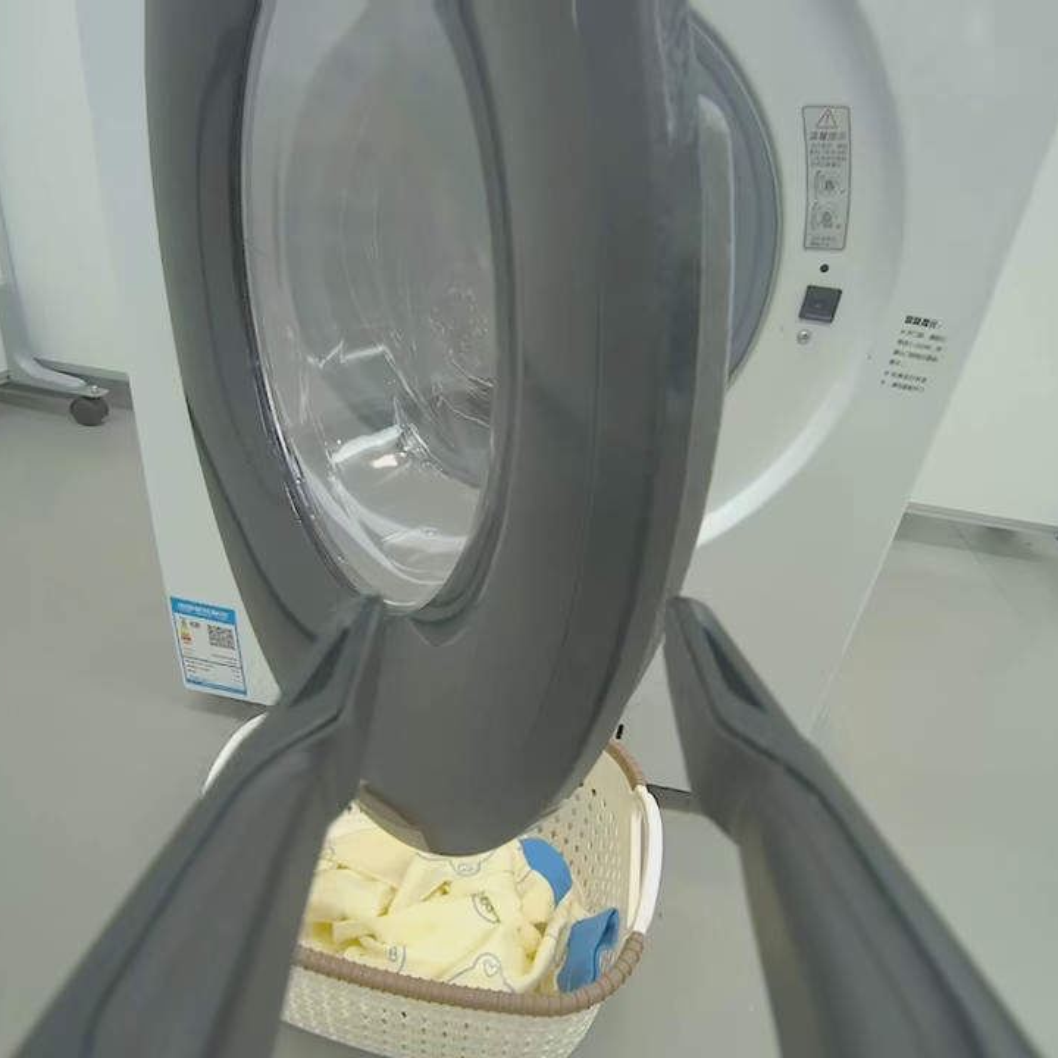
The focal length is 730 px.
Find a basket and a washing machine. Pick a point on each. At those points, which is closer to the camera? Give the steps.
Basket: at (397, 1016), depth ≈ 39.3 cm
Washing machine: at (541, 369), depth ≈ 13.9 cm
Depths: 13.9 < 39.3
Closer to the camera: washing machine
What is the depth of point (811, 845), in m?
0.069
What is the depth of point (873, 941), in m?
0.060
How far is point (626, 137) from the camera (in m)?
0.116
